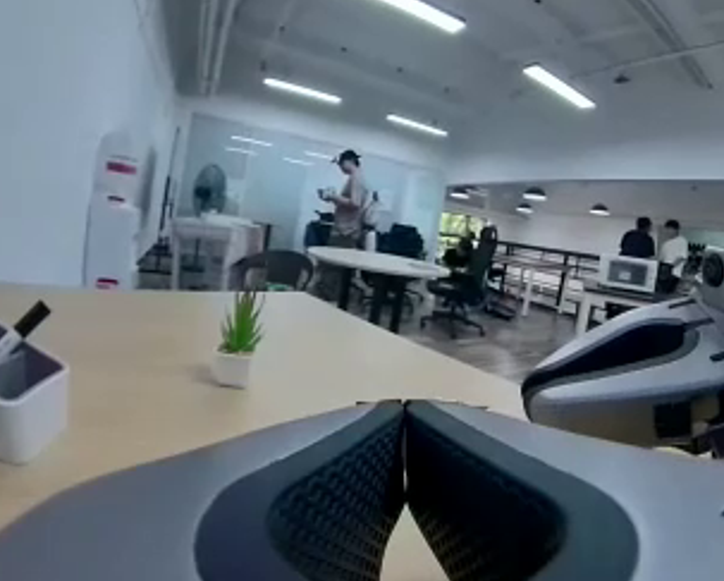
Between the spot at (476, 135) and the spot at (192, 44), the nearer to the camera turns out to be the spot at (192, 44).
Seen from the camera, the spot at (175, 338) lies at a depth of 0.6 metres.
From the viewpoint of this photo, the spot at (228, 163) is 4.7 metres away.
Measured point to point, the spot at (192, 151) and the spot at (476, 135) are 4.3 metres apart.
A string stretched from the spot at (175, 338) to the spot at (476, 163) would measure 5.3 metres.
